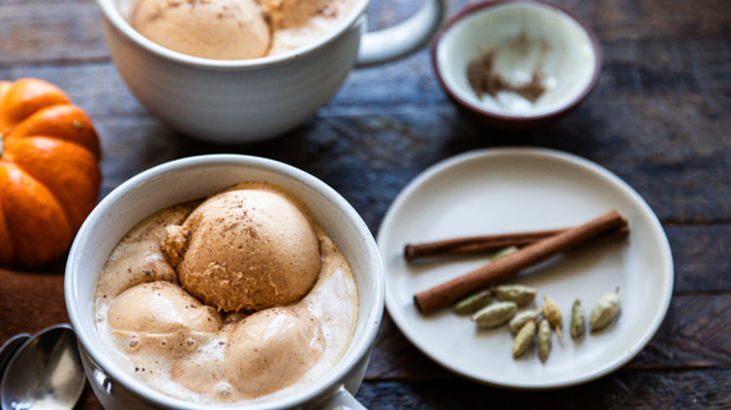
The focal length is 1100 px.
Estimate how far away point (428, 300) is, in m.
0.43
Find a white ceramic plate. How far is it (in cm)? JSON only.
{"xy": [559, 279], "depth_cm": 44.8}
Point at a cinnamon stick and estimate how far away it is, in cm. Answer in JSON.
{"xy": [490, 243], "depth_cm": 45.5}
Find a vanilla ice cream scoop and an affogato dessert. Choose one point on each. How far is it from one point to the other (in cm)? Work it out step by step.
Vanilla ice cream scoop: at (246, 250), depth ≈ 37.0 cm
Affogato dessert: at (228, 298), depth ≈ 37.4 cm
Gap across the image ≈ 1.7 cm
Depth gap = 37.4 - 37.0 = 0.4 cm
Straight-line distance = √(gap across the image² + depth gap²) = √(1.7² + 0.4²) = 1.7 cm
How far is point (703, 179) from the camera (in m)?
0.47
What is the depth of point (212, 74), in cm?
41.6
